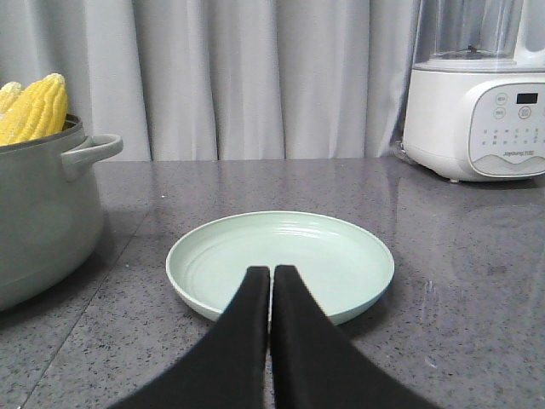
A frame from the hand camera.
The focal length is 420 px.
Operator: Going 0.4 m along the direction the fingers point: short of the green plate still? Yes or no?
Robot: No.
Operator: gripper to the pot: go left or go right?
Robot: Left.
Operator: How much approach distance remains between the fingertips and the pot?
Robot: 0.211 m.
Operator: Is the green plate to the gripper's left or to its right?
Robot: Right.
